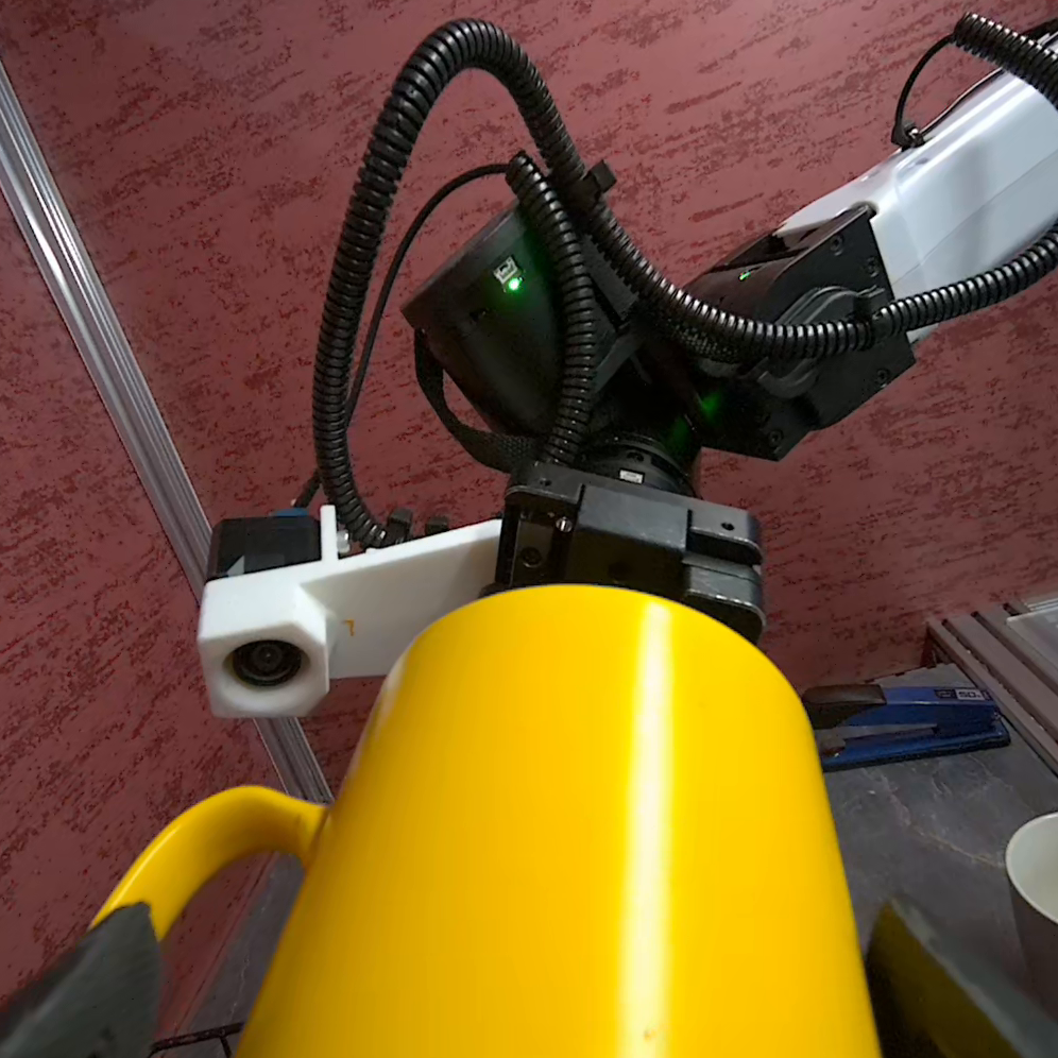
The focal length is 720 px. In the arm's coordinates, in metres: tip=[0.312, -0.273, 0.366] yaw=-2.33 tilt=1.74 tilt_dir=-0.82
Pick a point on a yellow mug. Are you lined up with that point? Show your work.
Yellow mug: pixel (563, 980)
Where the gripper would land, going straight down: (511, 935)
Error right in the picture ≈ 0.011 m
Error up in the picture ≈ -0.024 m
Picture right, in the arm's axes = (cos(yaw), sin(yaw)) = (cos(-2.33), sin(-2.33)) = (-0.688, -0.725)
Picture up, in the arm's axes = (-sin(yaw), cos(yaw)) = (0.725, -0.688)
Move = error right × picture right + error up × picture up = 0.011 × (-0.688, -0.725) + (-0.024) × (0.725, -0.688) = (-0.025, 0.009) m
Target = tip + move = (0.312, -0.273) + (-0.025, 0.009) = (0.287, -0.264) m
Length of the move = √((-0.025)² + 0.009²) = 0.027 m
Lined up (within 0.02 m)? 0.027 ≥ 0.02, so no
